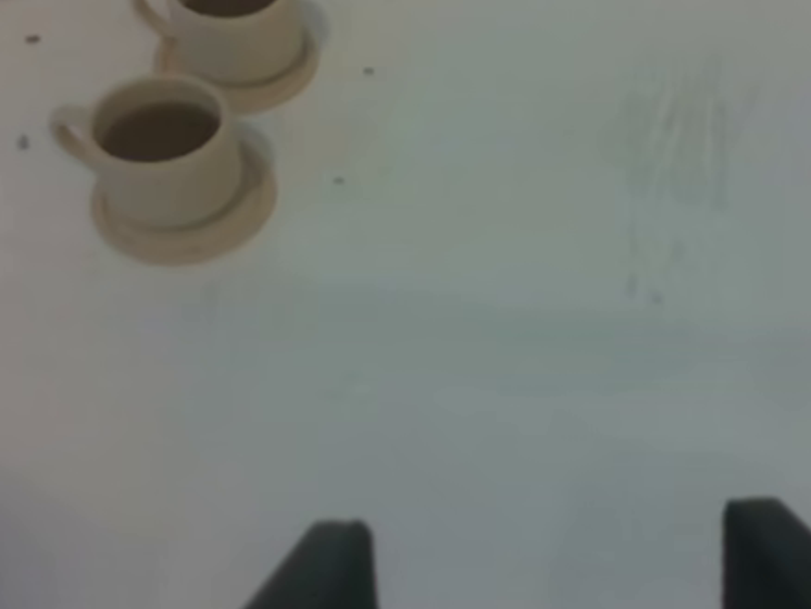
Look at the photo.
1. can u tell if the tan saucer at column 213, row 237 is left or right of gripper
left
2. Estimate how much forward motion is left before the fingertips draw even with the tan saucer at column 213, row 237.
approximately 0.340 m
